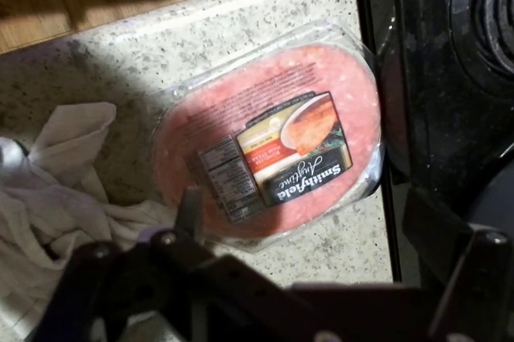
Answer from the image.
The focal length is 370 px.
Q1. Determine the physical width of the Smithfield meat package located at <267, 140>.
A1. roughly 220 millimeters

Q2. Which is closer to where the photo was taken from, the Smithfield meat package located at <267, 140> or the crumpled cloth located at <15, 194>?
A2. The closer one is the crumpled cloth.

